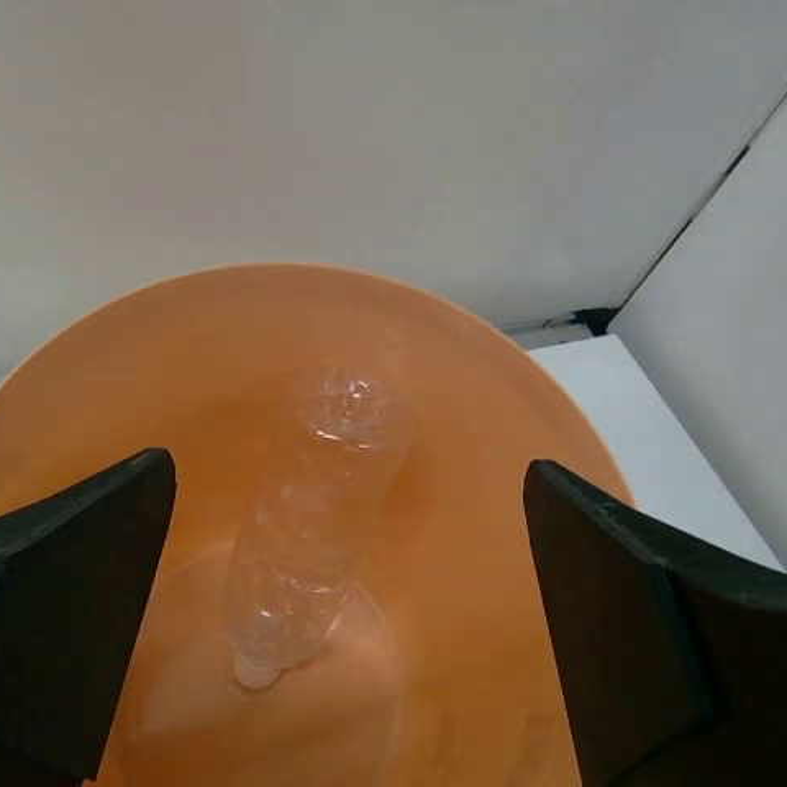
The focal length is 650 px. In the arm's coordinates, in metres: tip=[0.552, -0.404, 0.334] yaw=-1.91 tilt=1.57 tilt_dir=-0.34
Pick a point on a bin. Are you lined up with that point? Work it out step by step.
Bin: at (174, 318)
Where the gripper would land, going straight down: (239, 723)
Error right in the image ≈ -0.061 m
Error up in the image ≈ 0.126 m
Image right, in the arm's axes = (cos(yaw), sin(yaw)) = (cos(-1.91), sin(-1.91)) = (-0.333, -0.943)
Image up, in the arm's axes = (-sin(yaw), cos(yaw)) = (0.943, -0.333)
Move = error right · image right + error up · image up = -0.061 · (-0.333, -0.943) + 0.126 · (0.943, -0.333) = (0.139, 0.016) m
Target = tip + move = (0.552, -0.404) + (0.139, 0.016) = (0.691, -0.388) m
Length of the move = √(0.139² + 0.016²) = 0.140 m
Lined up (within 0.02 m)? 0.140 ≥ 0.02, so no
